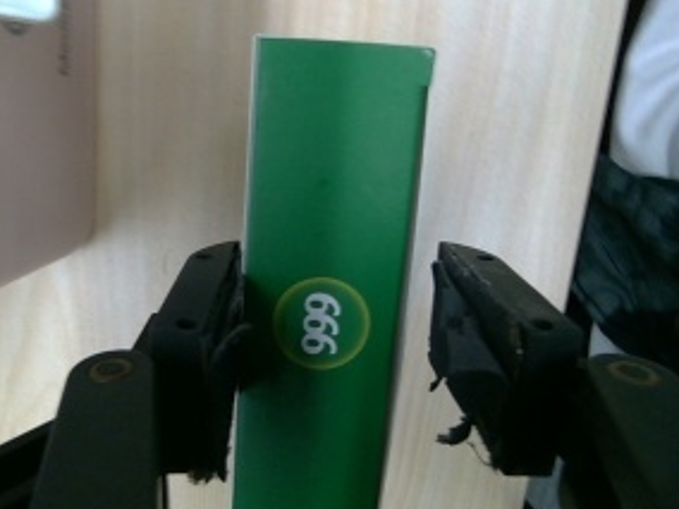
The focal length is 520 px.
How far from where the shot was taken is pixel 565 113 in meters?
0.222

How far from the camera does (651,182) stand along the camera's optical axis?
0.249 m

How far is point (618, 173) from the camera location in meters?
0.246

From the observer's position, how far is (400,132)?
0.090m

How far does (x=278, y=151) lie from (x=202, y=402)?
1.75 inches

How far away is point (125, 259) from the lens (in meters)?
0.231

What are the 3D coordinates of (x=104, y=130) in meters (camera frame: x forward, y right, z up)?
(0.219, -0.103, 0.055)

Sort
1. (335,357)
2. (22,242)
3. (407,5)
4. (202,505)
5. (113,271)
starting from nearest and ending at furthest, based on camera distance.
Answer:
1. (335,357)
2. (22,242)
3. (407,5)
4. (113,271)
5. (202,505)

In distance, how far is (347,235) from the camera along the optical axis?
86 mm

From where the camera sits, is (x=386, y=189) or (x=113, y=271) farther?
(x=113, y=271)

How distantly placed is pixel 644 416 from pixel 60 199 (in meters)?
0.194

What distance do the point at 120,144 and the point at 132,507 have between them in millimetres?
203

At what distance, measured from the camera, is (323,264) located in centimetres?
8.0

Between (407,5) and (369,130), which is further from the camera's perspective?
(407,5)

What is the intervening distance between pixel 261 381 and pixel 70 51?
167 millimetres

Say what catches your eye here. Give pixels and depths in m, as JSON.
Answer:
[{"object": "green box", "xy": [331, 295], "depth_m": 0.081}]

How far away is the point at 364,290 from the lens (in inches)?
3.16

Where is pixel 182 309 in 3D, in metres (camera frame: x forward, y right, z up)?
(0.076, -0.024, -0.008)
